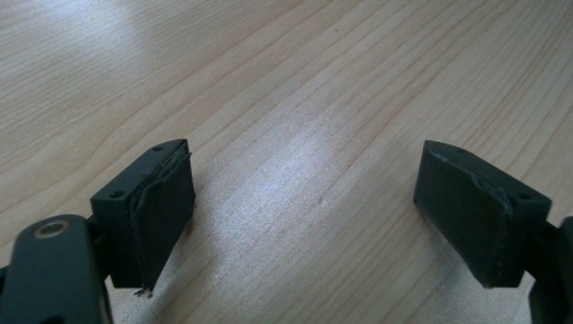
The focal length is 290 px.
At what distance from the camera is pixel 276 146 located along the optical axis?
111 mm

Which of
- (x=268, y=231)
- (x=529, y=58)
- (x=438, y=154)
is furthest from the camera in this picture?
(x=529, y=58)

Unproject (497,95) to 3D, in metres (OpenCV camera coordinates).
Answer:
(0.089, -0.028, 0.122)

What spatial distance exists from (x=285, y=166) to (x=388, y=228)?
0.135 feet

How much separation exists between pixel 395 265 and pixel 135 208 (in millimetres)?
78

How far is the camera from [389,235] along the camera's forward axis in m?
0.097

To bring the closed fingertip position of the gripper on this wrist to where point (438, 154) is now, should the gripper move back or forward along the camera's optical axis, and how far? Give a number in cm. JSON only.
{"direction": "back", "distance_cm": 5.0}

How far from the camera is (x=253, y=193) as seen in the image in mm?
103

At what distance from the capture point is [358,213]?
3.94 inches

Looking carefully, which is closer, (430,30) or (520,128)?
(520,128)

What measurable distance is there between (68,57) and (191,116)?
0.217ft

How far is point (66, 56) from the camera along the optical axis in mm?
129

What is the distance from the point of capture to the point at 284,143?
11.1cm

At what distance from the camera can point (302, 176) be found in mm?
106

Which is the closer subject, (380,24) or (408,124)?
(408,124)

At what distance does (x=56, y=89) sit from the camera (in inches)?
4.75

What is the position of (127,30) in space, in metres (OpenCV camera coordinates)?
(-0.073, -0.061, 0.136)

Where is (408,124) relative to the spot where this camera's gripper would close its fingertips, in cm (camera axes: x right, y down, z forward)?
(3.8, -2.1, 0.3)

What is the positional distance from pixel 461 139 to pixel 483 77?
3.5 cm

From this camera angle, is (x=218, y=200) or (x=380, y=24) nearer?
(x=218, y=200)

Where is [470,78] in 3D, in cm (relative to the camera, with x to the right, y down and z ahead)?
(8.0, -3.6, 12.5)

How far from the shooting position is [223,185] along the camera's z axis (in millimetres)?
104

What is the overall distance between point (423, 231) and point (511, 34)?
11.0 cm

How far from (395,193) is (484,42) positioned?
91mm

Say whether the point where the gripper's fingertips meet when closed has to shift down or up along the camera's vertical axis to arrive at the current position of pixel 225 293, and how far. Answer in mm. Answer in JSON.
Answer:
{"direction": "down", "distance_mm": 34}

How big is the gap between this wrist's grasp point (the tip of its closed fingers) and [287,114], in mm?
28

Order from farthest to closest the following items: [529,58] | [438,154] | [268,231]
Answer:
[529,58] → [268,231] → [438,154]
